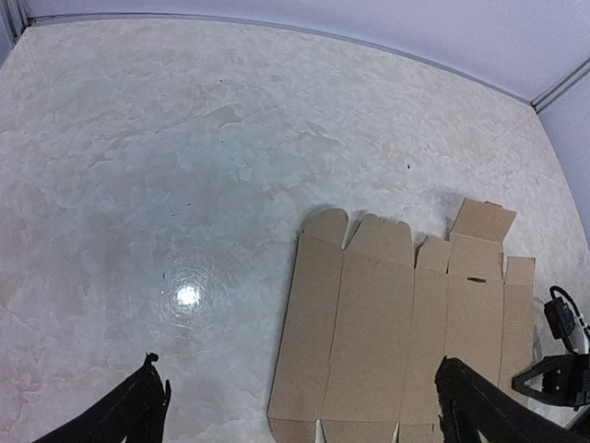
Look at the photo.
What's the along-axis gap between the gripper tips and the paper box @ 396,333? 172 mm
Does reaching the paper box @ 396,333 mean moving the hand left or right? right
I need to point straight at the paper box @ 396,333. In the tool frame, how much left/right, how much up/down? 106 mm right / 159 mm down
